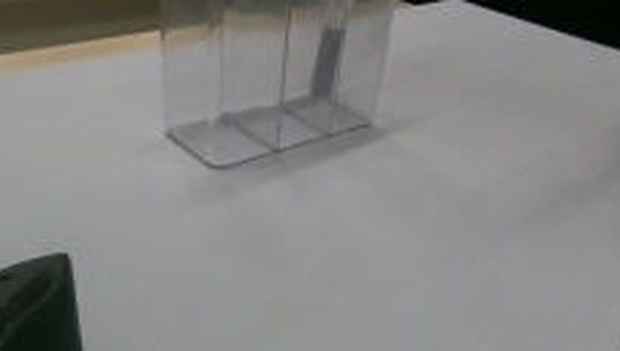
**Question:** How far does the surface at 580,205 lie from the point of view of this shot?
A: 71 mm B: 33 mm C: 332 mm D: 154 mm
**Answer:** C

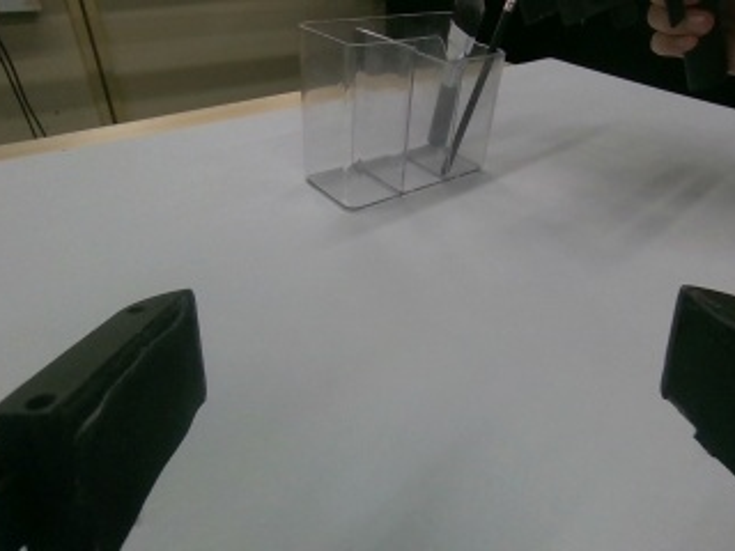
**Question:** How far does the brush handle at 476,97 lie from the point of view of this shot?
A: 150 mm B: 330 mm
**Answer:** B

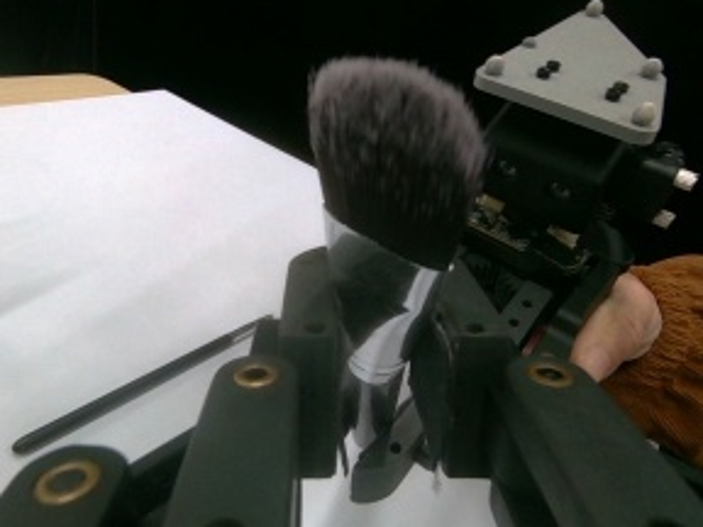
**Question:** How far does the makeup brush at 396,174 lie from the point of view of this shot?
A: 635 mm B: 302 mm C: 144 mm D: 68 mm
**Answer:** D

